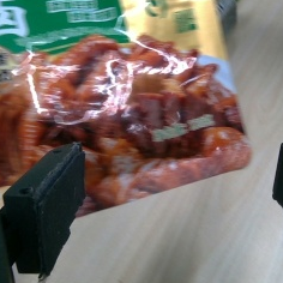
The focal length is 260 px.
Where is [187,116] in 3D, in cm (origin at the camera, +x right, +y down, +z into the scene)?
(3.0, -1.6, 16.5)

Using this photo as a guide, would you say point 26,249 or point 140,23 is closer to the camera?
point 26,249

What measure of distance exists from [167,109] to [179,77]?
0.073 ft

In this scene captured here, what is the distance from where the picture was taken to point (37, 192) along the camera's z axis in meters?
0.066

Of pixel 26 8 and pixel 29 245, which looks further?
pixel 26 8

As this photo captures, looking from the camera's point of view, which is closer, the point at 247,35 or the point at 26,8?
the point at 26,8

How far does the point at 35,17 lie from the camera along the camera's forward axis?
0.480 ft

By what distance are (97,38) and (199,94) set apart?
7.1cm

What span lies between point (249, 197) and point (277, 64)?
144mm

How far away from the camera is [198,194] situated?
162mm

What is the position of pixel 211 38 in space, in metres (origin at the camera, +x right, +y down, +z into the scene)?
(0.046, -0.067, 0.168)

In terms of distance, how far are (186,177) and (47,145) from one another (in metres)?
0.086

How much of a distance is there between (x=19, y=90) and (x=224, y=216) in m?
0.139

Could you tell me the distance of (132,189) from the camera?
160mm

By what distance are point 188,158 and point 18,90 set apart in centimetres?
10.7

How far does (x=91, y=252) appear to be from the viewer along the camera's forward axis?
144 millimetres

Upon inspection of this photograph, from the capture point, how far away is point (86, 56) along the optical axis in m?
0.153

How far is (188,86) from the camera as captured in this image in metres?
0.165

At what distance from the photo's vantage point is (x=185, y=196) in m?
0.162

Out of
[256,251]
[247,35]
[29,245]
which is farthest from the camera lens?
[247,35]

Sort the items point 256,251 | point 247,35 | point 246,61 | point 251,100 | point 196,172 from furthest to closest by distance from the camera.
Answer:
point 247,35 → point 246,61 → point 251,100 → point 196,172 → point 256,251

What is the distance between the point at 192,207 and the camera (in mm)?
158

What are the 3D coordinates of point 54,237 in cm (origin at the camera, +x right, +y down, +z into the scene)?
(-2.4, 2.6, 7.3)
